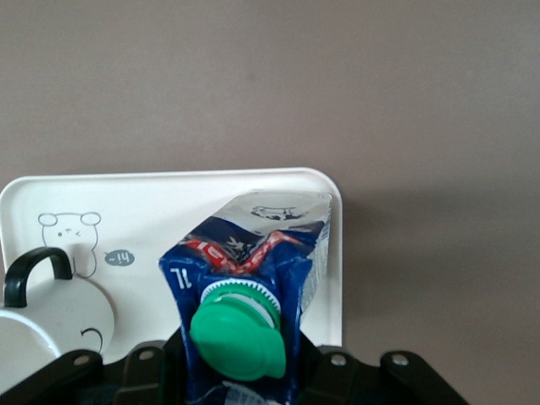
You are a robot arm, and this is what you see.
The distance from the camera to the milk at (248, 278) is ten centimetres.
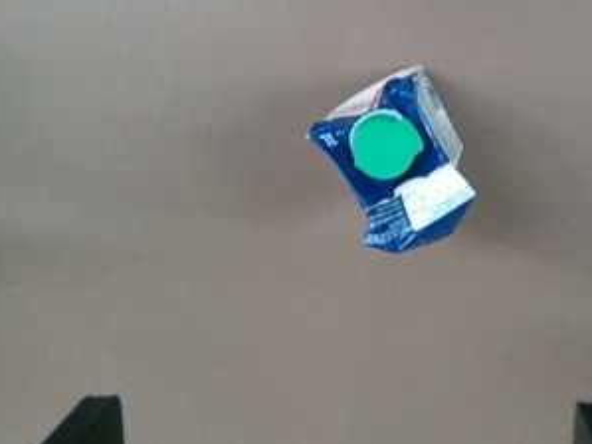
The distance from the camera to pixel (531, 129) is fifty-five centimetres.
